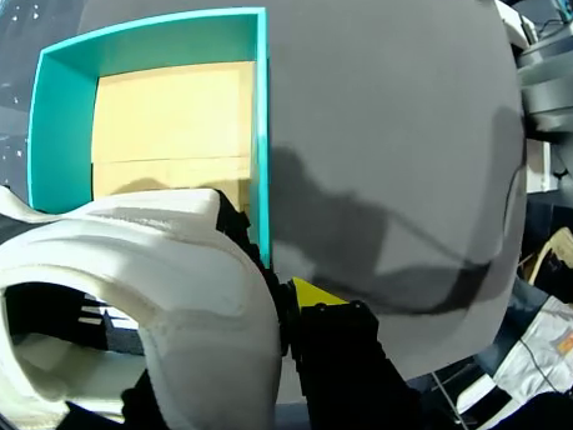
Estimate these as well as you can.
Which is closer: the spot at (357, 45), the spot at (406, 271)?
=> spot at (357, 45)
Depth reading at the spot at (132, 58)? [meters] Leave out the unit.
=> 0.271
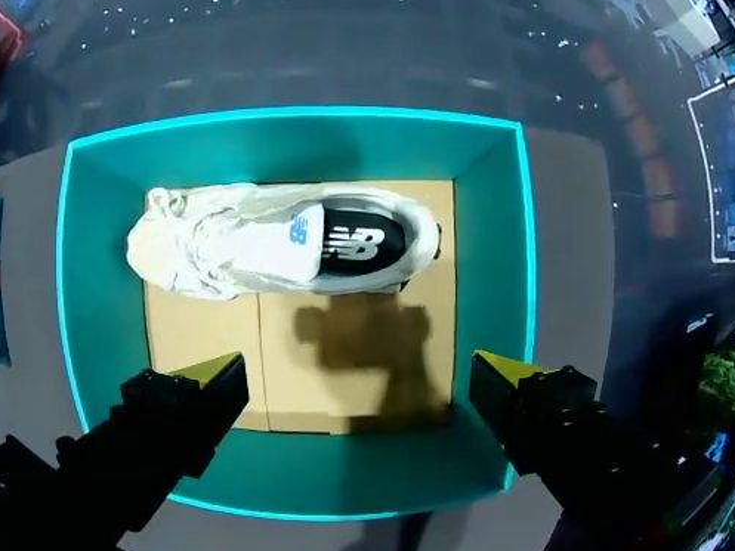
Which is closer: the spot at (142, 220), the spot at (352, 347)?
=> spot at (142, 220)
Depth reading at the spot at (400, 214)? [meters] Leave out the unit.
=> 0.227
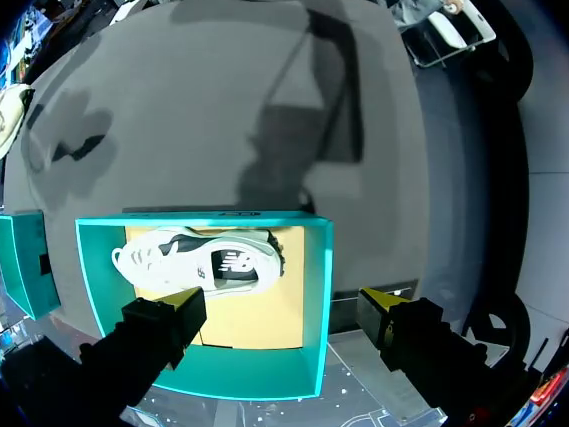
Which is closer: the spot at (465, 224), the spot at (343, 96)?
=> spot at (343, 96)
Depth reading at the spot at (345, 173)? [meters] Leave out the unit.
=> 0.371
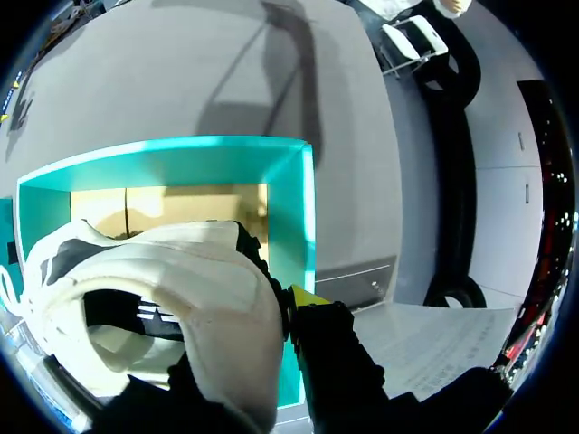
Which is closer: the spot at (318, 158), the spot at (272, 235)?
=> spot at (272, 235)
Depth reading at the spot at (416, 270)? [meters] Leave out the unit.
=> 1.408
